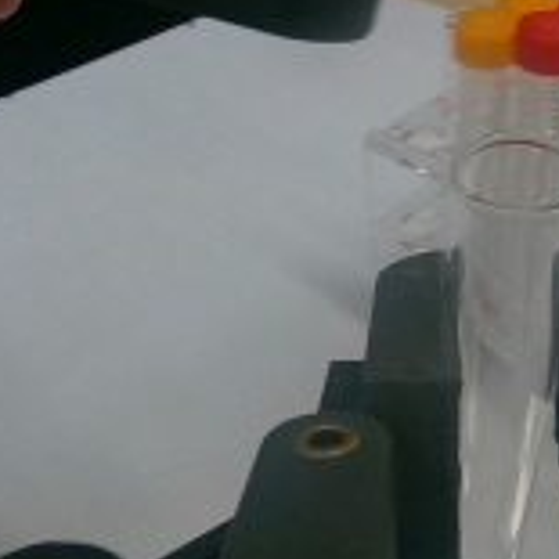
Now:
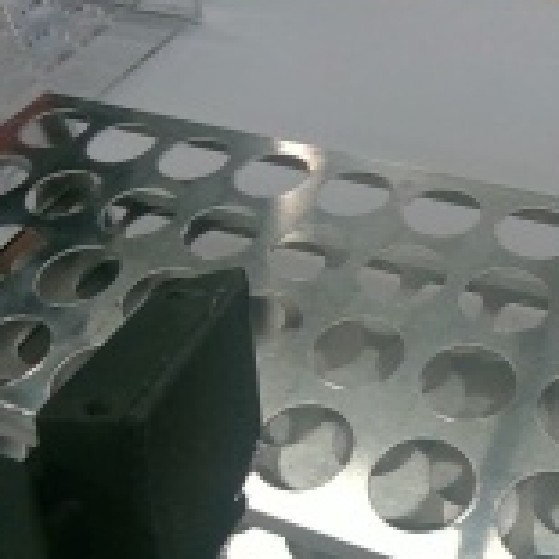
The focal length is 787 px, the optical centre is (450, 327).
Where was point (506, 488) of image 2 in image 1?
out of view
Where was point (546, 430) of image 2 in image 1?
out of view
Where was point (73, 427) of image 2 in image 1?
on the gripper
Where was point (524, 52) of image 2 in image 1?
out of view
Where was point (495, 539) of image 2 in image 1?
out of view
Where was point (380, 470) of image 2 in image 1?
out of view
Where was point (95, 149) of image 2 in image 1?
out of view
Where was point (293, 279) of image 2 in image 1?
out of view
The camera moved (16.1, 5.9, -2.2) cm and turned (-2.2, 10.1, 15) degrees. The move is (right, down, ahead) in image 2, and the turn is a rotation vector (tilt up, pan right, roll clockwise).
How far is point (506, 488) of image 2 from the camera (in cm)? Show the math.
Match in image 1: out of view, so can't triangulate
Depth: about 13.5 cm
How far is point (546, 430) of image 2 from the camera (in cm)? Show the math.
Match in image 1: out of view, so can't triangulate
Depth: about 14.3 cm
